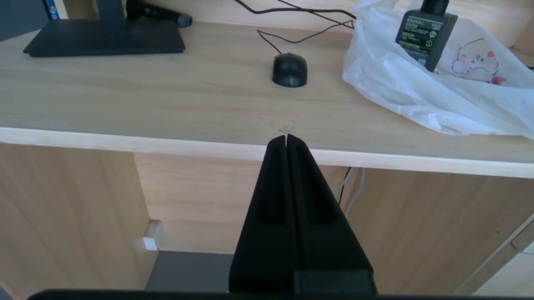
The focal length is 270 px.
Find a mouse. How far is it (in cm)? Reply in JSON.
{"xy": [289, 69], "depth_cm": 40.3}
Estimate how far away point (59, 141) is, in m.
0.278
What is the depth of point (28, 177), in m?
0.506
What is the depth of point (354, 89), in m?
0.409
